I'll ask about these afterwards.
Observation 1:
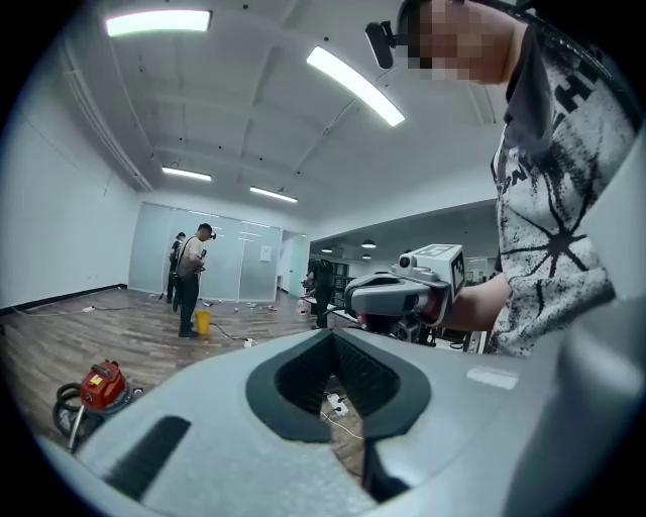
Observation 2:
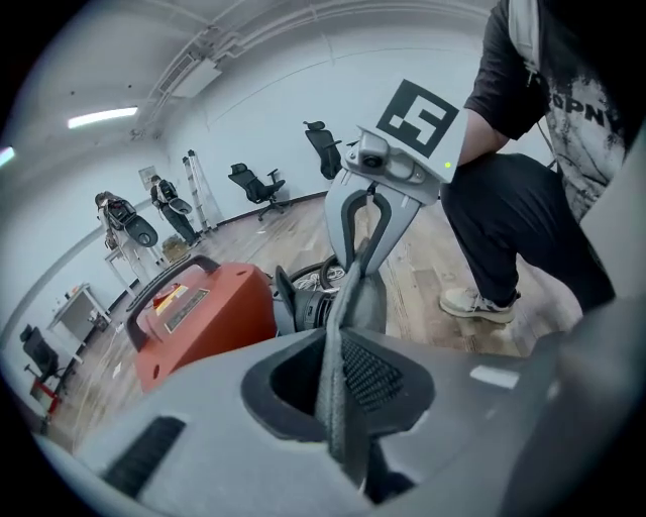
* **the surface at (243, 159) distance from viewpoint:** 237 cm
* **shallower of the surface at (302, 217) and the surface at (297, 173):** the surface at (302, 217)
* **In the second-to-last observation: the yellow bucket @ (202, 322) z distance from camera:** 177 cm
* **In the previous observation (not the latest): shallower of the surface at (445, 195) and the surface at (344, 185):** the surface at (445, 195)
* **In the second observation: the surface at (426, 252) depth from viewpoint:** 74 cm
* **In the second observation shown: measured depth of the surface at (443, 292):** 48 cm
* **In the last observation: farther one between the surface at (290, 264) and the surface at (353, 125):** the surface at (353, 125)
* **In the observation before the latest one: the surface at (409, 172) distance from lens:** 253 cm
